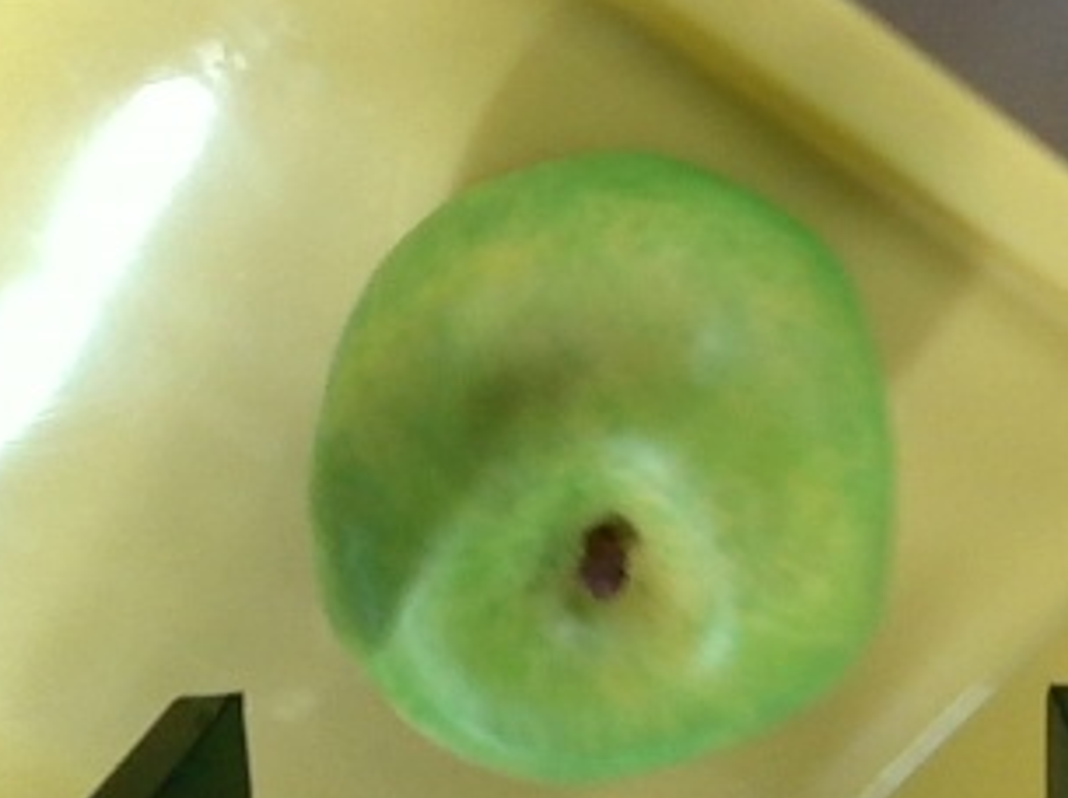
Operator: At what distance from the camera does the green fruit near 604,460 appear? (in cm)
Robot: The camera is 15.7 centimetres from the green fruit near 604,460.
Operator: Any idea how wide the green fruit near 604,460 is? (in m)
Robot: Probably around 0.071 metres.
